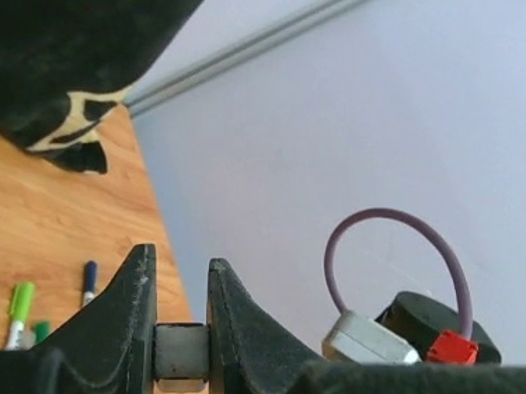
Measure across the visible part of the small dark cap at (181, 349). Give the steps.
Physical size ≈ 1.5 cm
Opposite edges: (181, 323), (181, 391)
Size in pixels = 391 − 323 = 68 px
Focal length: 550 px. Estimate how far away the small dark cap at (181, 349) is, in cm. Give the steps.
Depth = focal length × physical size / size in pixels = 550 × 1.5 / 68 = 12.1 cm
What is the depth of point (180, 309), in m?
0.80
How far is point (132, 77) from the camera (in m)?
0.52
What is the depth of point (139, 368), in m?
0.09
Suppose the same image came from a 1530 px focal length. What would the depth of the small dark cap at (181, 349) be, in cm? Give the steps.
Depth = focal length × physical size / size in pixels = 1530 × 1.5 / 68 = 33.8 cm
